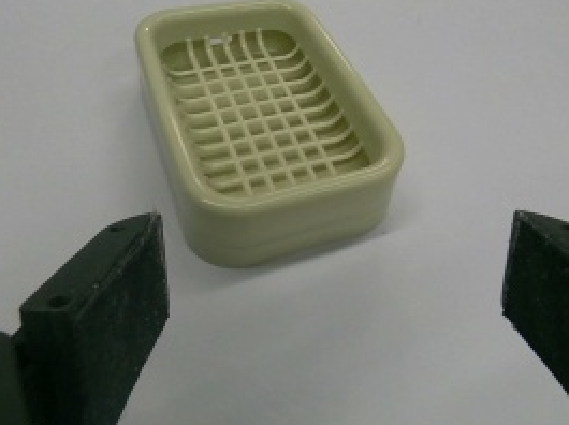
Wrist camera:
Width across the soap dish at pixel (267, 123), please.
approx. 8.7 cm
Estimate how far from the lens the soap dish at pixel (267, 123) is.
approx. 20.1 cm
